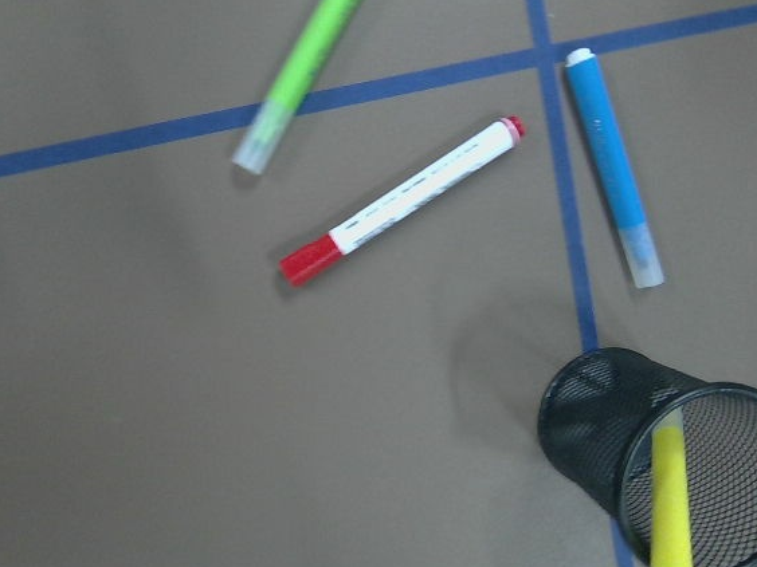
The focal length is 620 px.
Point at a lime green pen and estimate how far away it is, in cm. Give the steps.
Location: (345, 6)
Endpoints: (287, 58), (315, 74)
Span in the image = √((315 - 287)² + (74 - 58)²) = 32 px
True span ≈ 1.6 cm
Distance = focal length × true span / span in the image = 620 × 1.6 / 32 = 31.0 cm
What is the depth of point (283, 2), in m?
0.314
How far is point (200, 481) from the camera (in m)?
0.334
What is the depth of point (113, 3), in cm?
30.3
